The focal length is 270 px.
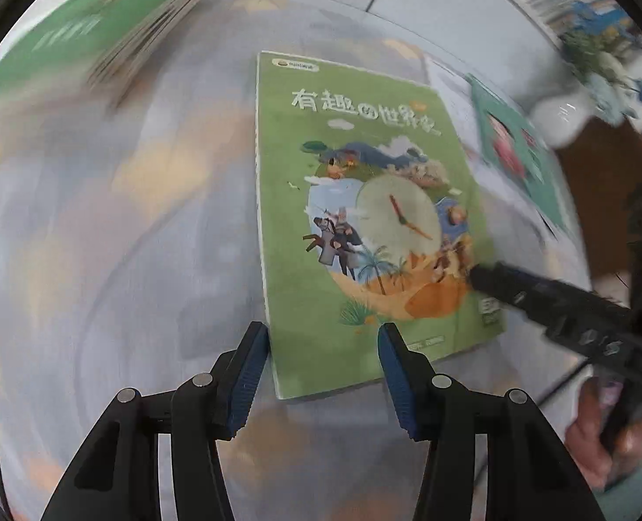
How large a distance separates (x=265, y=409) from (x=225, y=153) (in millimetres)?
135

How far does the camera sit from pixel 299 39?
0.19 meters

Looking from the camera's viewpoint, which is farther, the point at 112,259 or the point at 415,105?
the point at 415,105

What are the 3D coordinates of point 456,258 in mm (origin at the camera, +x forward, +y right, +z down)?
(167, 91, -1)

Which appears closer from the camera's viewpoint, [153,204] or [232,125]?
[153,204]

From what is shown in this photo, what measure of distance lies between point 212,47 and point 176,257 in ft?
0.57

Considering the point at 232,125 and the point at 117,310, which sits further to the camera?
the point at 232,125

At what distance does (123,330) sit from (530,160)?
44.5 cm

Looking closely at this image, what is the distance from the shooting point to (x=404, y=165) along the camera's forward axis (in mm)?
168

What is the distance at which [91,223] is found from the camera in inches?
3.97

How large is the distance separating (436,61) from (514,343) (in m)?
0.35

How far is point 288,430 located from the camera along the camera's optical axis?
0.11 meters

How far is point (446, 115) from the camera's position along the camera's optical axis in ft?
0.70

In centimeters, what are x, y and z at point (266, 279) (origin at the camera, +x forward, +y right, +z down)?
(12.3, -2.5, 0.9)

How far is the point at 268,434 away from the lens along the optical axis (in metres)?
0.11

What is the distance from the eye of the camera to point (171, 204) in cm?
11.9

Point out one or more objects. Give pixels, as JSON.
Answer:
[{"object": "dark green book", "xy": [84, 30]}, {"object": "brown side table", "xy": [605, 160]}, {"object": "white vase", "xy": [561, 117]}]

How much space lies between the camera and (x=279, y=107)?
0.482ft
